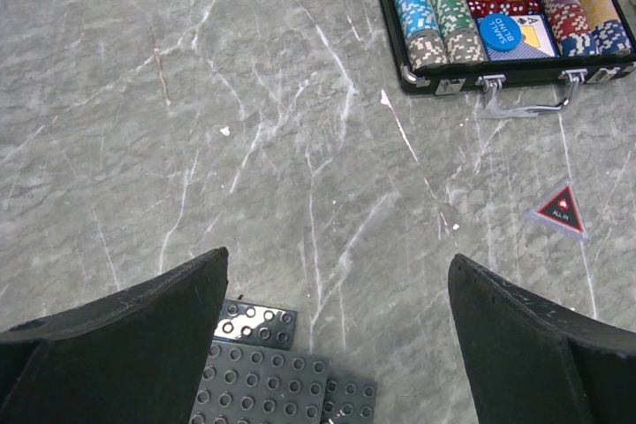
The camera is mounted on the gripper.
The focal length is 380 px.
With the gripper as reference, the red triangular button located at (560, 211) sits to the right.
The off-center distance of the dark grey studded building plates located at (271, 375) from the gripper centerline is 55 mm to the left.
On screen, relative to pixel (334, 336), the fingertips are higher.
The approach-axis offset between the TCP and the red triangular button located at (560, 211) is 186 mm.
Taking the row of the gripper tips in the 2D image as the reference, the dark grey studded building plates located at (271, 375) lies below it.
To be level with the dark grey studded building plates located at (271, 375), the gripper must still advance 6 mm.
